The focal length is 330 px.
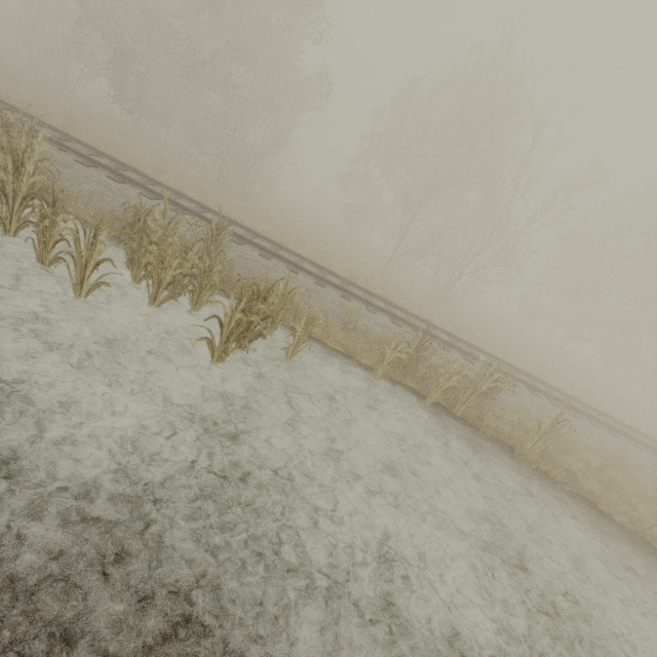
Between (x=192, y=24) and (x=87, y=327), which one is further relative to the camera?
(x=192, y=24)

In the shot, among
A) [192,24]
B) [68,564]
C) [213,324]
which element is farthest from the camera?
[192,24]

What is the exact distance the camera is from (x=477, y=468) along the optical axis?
24.2ft

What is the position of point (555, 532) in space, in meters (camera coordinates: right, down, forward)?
(4.67, 4.18, 6.75)

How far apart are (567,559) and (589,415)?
28.9 feet

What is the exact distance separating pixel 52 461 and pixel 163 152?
23.0 meters

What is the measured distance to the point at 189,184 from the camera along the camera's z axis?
1597 centimetres

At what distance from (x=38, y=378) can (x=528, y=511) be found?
8958mm

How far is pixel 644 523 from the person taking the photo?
856 cm

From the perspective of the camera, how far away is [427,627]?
12.7 feet

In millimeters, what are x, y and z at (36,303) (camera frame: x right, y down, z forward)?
(-4789, -412, 5387)

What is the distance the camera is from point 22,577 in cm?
263

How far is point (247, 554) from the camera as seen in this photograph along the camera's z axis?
3.60 meters

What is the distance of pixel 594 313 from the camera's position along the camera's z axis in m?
30.7

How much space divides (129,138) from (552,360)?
31416mm

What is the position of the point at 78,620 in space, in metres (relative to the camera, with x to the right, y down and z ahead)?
(-1.96, 2.29, 2.58)

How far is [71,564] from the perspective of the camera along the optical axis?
284cm

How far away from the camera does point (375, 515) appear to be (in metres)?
4.93

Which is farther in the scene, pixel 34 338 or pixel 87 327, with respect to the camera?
pixel 87 327

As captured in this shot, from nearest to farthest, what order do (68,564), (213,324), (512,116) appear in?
1. (68,564)
2. (213,324)
3. (512,116)

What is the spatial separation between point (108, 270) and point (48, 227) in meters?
1.73

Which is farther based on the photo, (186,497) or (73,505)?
(186,497)

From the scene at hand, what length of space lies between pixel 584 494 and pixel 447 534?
19.1 feet
